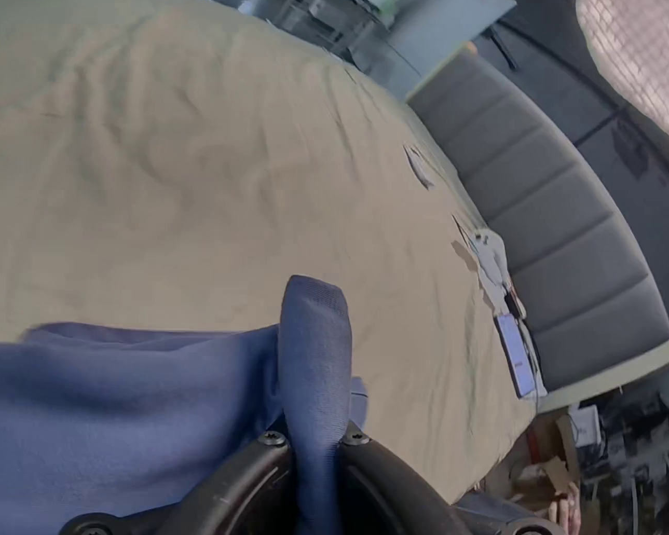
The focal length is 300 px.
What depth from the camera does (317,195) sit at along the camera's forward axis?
0.314 meters

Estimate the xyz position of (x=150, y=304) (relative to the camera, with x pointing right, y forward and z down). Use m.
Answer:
(-0.107, 0.149, 0.020)

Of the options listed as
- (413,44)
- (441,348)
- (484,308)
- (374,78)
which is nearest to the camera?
(441,348)

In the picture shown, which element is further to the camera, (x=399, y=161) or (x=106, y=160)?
(x=399, y=161)

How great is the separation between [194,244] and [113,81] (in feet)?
0.719

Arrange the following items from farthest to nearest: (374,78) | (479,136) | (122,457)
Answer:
(374,78) → (479,136) → (122,457)

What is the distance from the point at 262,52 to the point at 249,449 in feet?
2.079

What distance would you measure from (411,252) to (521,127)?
2.116ft

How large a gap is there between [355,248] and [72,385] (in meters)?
0.268

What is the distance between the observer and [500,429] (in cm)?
33.1

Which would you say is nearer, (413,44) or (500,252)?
(500,252)

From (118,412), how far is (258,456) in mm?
66

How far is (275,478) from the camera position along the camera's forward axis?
0.231ft

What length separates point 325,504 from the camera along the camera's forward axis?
7.4cm

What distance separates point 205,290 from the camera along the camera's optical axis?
0.584 feet

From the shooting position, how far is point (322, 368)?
0.316 ft

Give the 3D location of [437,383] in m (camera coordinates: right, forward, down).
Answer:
(0.111, 0.285, 0.120)

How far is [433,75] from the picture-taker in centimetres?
94.1

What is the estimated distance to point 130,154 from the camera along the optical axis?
0.186 meters

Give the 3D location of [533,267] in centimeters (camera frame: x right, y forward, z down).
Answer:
(49.6, 63.6, -0.9)

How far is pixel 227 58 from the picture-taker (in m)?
0.373

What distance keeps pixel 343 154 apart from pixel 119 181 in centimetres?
30.9
